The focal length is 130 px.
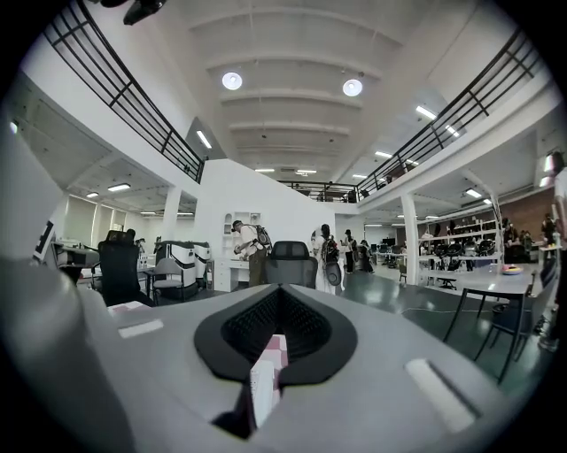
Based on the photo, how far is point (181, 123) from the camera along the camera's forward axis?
2811mm

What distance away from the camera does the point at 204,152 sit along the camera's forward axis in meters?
6.079

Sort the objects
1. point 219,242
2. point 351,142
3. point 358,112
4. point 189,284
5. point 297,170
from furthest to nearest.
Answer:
point 297,170
point 351,142
point 358,112
point 219,242
point 189,284

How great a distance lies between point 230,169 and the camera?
3.898m

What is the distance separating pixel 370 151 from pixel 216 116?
7352 millimetres

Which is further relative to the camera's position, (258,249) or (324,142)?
(324,142)

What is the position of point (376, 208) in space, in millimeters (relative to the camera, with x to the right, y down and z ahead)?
(3514, -529, 4370)

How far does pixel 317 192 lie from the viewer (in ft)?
19.449

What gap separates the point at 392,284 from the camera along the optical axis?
294.6 centimetres

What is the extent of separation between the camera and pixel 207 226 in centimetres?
351.9

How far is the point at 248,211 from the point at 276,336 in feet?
10.856

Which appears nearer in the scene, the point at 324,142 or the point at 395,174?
the point at 395,174

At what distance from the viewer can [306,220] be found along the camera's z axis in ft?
11.801

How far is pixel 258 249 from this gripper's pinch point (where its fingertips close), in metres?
2.316

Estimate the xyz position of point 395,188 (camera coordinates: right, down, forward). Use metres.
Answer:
(3.280, -0.996, 3.111)

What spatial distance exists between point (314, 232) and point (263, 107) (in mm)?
5365

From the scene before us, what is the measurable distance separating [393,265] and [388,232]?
6.007 ft

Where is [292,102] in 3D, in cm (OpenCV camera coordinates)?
(45.5, -478.7, 425.7)

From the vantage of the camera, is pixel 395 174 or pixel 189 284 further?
pixel 395 174

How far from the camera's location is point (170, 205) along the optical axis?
2737mm

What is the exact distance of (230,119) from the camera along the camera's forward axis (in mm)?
4973

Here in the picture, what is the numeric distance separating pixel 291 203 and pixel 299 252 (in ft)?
8.419

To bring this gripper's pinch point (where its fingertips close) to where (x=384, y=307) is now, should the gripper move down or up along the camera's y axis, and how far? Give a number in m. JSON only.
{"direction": "down", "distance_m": 1.460}

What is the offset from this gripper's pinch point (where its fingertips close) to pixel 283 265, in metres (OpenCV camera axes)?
(0.022, 0.339, 1.073)

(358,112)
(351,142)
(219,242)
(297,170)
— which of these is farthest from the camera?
(297,170)

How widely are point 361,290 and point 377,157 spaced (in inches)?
270.97

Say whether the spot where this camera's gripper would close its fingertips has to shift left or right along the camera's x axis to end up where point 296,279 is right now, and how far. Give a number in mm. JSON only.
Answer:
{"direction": "right", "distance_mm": 140}
